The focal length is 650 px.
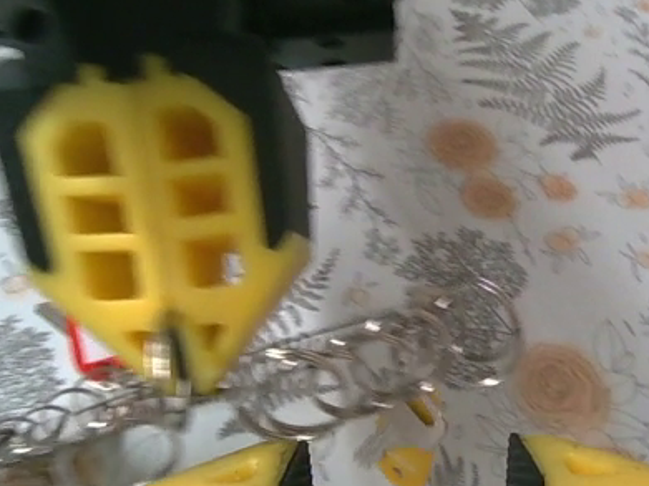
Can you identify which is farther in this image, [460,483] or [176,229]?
[460,483]

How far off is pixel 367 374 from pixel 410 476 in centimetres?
4.4

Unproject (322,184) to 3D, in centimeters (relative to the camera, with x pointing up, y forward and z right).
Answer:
(2.9, 32.7, 0.0)

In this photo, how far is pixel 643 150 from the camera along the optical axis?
0.35 m

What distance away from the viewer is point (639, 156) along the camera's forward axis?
0.34 meters

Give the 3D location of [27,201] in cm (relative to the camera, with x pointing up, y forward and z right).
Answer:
(0.8, 12.2, -5.3)

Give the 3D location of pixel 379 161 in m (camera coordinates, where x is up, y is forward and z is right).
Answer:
(0.043, 0.338, 0.029)

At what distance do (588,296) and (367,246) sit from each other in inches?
4.09

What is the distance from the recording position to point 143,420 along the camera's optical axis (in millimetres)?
249

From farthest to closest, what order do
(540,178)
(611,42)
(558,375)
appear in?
(611,42) → (540,178) → (558,375)

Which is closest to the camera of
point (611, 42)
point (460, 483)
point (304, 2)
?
point (304, 2)

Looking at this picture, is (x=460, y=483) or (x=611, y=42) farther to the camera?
(x=611, y=42)

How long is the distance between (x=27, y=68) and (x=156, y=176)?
0.03 metres

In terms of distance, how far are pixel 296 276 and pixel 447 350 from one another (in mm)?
154

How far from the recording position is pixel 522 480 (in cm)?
8.3

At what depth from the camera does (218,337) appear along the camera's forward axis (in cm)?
13.0

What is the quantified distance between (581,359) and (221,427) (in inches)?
5.83

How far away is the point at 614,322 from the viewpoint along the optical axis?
0.905 feet

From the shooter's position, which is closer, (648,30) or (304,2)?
(304,2)

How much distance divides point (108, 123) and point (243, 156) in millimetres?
24

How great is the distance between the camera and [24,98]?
4.60 inches

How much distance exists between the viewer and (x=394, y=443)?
24.3cm

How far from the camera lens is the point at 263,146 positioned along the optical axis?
0.385 feet
